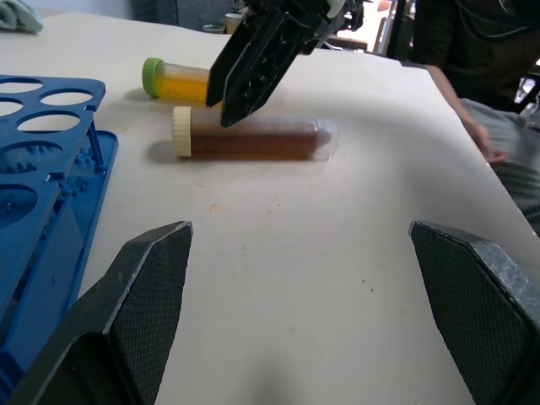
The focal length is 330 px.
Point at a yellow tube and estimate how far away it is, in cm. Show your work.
Location: (179, 82)
Edge pixels: (169, 102), (178, 65)
Apparent size = √((178 - 169)² + (102 - 65)²) = 38 px
Real size ≈ 3.5 cm
Depth = focal length × real size / apparent size = 330 × 3.5 / 38 = 30.4 cm
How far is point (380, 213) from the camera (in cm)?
20.7
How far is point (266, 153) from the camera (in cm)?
24.9
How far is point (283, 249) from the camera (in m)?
0.17
